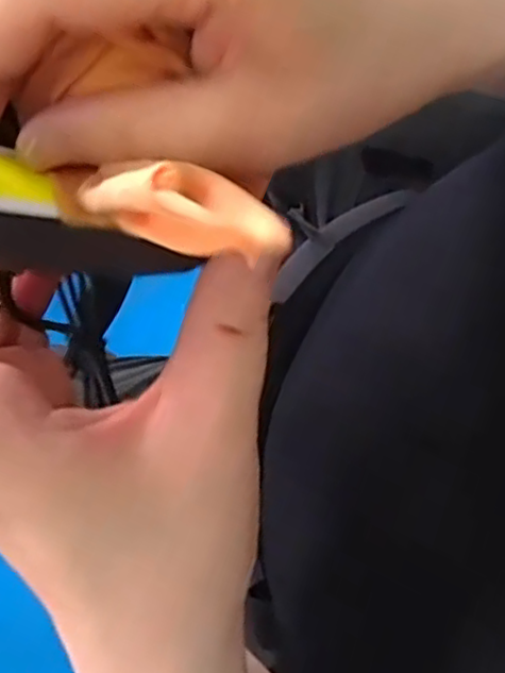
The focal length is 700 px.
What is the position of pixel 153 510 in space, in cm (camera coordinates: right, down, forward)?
(-2.2, 3.5, 16.0)

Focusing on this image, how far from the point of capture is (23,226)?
14.7 centimetres

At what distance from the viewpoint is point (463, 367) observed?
24.0 centimetres

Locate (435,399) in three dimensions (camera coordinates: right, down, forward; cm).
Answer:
(5.8, 1.7, 24.2)

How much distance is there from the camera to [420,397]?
0.25 m

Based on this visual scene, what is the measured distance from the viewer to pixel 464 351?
0.793 feet

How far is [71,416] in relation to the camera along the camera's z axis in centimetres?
15.6

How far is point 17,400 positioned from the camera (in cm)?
14.8

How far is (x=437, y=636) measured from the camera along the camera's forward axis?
21.3 centimetres

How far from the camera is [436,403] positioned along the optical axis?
24.1cm

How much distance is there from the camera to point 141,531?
0.526 feet

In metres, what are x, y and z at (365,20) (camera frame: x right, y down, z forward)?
(0.024, -0.067, 0.140)
